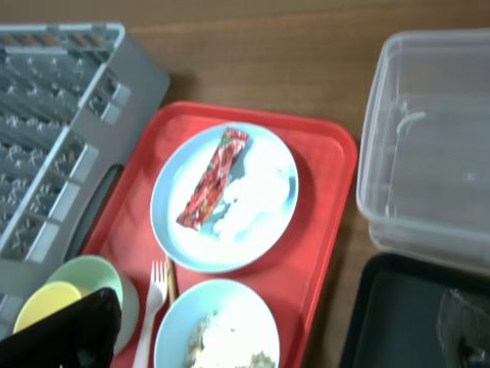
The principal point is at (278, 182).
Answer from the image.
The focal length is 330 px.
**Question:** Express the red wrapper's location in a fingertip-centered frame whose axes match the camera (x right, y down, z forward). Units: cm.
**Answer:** (-7.9, -2.9, 29.2)

